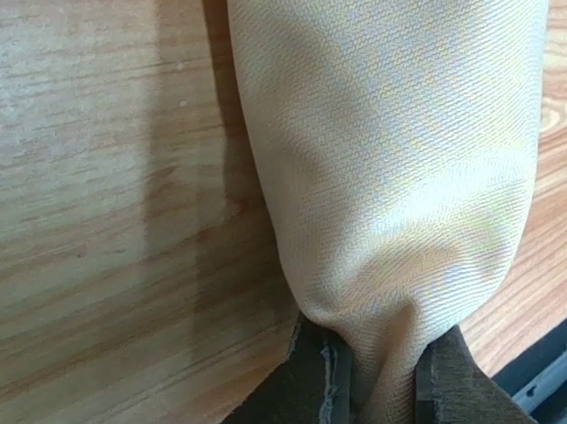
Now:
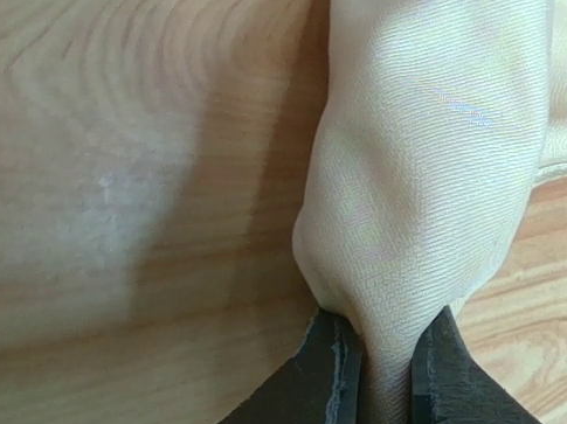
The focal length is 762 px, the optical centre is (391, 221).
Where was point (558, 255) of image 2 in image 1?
hidden
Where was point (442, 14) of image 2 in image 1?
out of view
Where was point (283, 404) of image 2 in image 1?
on the gripper
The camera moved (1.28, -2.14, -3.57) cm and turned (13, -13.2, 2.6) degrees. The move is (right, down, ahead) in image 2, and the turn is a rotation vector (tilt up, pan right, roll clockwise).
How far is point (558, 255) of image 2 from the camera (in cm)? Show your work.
Same point in image 1: hidden, so can't triangulate
Depth ≈ 21.0 cm
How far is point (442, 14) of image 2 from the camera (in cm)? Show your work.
Same point in image 1: out of view, so can't triangulate
Depth ≈ 13.8 cm
